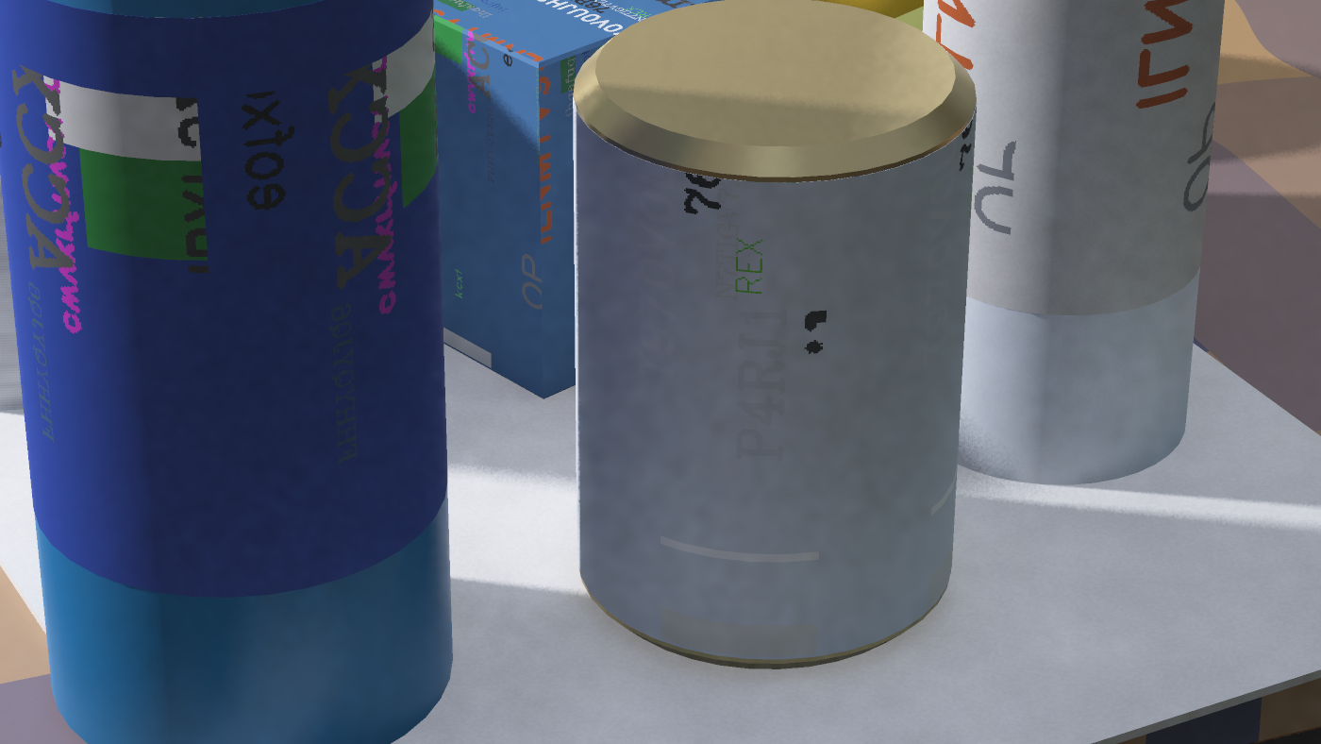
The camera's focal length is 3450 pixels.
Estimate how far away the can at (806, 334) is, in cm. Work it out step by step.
Physical span ≈ 7.3 cm
Opposite edges: (575, 334), (963, 334)
Span in the image = 963 − 575 = 388 px
Distance = focal length × physical span / span in the image = 3450 × 7.3 / 388 = 64.9 cm
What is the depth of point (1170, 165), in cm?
68.7
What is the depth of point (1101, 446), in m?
0.712
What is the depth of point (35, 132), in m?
0.572
